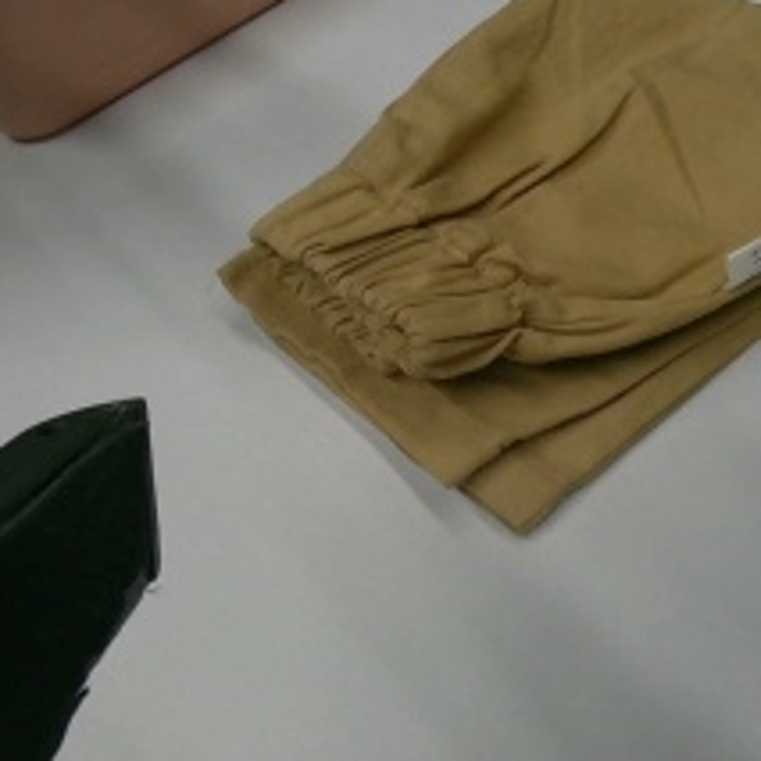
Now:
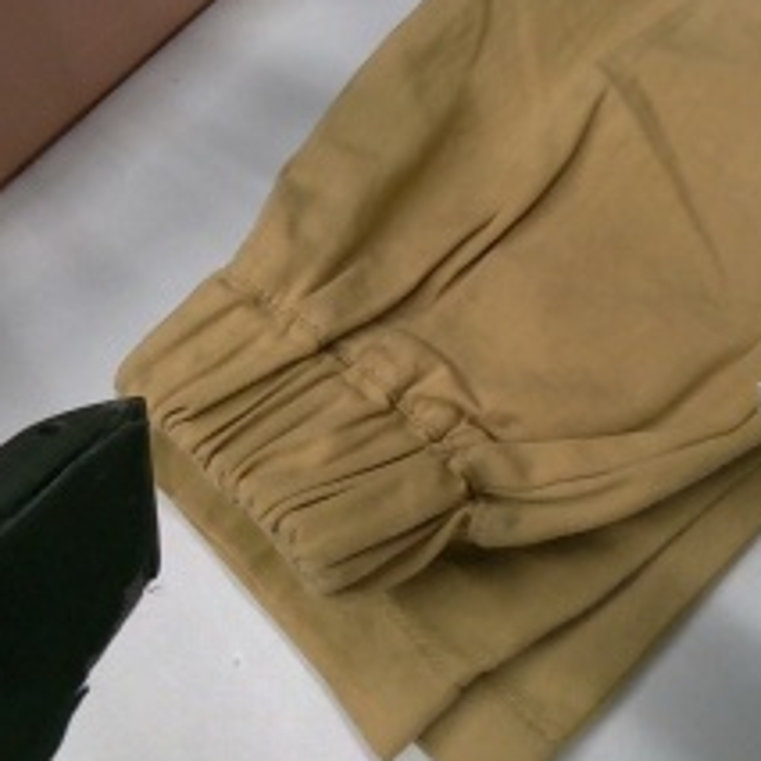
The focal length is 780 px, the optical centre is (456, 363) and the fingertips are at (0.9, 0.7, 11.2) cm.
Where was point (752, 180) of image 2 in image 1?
[729, 159]
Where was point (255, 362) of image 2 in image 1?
[372, 225]
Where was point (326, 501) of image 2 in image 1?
[430, 305]
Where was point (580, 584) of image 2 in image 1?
[588, 394]
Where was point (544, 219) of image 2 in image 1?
[581, 168]
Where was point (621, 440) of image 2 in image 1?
[628, 302]
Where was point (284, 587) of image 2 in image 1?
[367, 389]
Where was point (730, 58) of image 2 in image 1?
[722, 81]
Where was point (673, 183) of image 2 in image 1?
[674, 155]
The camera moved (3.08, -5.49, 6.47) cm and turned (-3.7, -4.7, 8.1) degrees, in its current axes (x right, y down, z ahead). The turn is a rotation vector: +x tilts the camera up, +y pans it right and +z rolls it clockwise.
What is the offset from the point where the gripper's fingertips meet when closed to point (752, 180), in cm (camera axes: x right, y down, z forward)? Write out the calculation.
Same point in image 1: (729, 159)
Lens distortion: small
With the camera's turn undone = (729, 159) rotated by (3.7, 4.7, -8.1) degrees = (772, 53)
Disparity in y = 53 - 180 = -127 px
Pixels from centre = 53 - 363 = -310 px
Depth = (focal length · move down - pixels from centre · move ahead) / disparity = (780 · (-5.49) - (-310) · 6.47) / (-127) = (-4282.2 - (-2005.7)) / (-127) = -2276.5 / (-127) = 17.9 cm
Right of the camera = (x - centre x) · depth / focal length = (752 - 456) · 17.9 / 780 = 6.8 cm
Down from the camera = (y - centre y) · depth / focal length = (180 - 363) · 17.9 / 780 = -4.2 cm
From the fingertips = (right, down, depth) - fingertips = (6.8, -4.2, 17.9) - (0.9, 0.7, 11.2) = (5.9, -4.9, 6.7) cm
Between the fingers? no
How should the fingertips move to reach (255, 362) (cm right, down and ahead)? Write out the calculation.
Same point in image 1: (372, 225)
Lens distortion: small
With the camera's turn undone = (372, 225) rotated by (3.7, 4.7, -8.1) degrees = (413, 182)
Disparity in y = 182 - 362 = -180 px
Pixels from centre = 182 - 363 = -181 px
Depth = (focal length · move down - pixels from centre · move ahead) / disparity = (780 · (-5.49) - (-181) · 6.47) / (-180) = (-4282.2 - (-1171.07)) / (-180) = -3111.13 / (-180) = 17.3 cm
Right of the camera = (x - centre x) · depth / focal length = (255 - 456) · 17.3 / 780 = -4.5 cm
Down from the camera = (y - centre y) · depth / focal length = (362 - 363) · 17.3 / 780 = 0.0 cm
From the fingertips = (right, down, depth) - fingertips = (-4.5, 0.0, 17.3) - (0.9, 0.7, 11.2) = (-5.4, -0.7, 6.1) cm
Between the fingers? no
